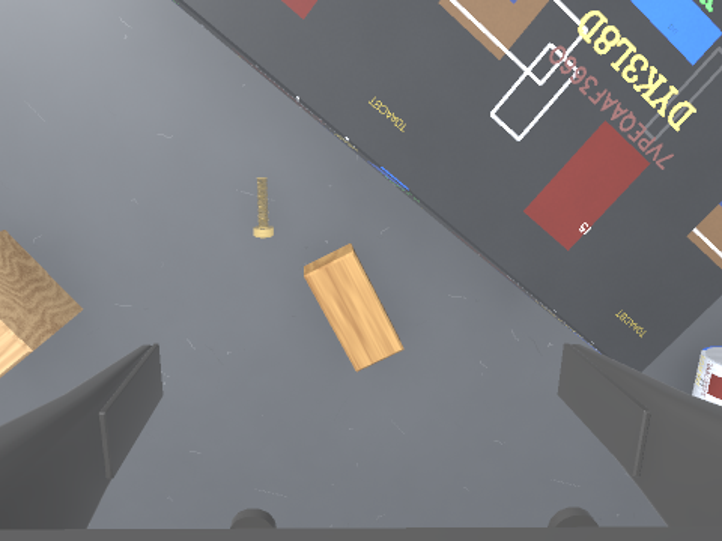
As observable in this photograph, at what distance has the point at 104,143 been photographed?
22.6 centimetres

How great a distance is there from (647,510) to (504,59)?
0.282 metres

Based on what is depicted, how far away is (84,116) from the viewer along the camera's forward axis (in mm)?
222

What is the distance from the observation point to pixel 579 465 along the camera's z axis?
11.72 inches

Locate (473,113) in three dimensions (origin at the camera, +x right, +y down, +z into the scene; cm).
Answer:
(3.2, -4.5, 15.3)

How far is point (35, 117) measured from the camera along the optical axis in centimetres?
22.0

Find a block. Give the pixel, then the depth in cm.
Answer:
(352, 307), 23.9 cm

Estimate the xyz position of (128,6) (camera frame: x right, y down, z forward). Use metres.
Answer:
(-0.098, -0.111, 0.213)

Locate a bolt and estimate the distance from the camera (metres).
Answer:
[262, 206], 0.235 metres

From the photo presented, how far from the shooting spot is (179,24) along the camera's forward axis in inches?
8.53

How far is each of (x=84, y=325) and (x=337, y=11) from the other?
0.195m

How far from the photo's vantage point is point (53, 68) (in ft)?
0.708

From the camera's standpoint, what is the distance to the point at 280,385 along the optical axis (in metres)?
0.267

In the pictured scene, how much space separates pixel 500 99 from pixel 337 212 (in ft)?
0.355

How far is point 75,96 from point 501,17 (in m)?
0.180

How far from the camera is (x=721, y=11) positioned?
15.2cm
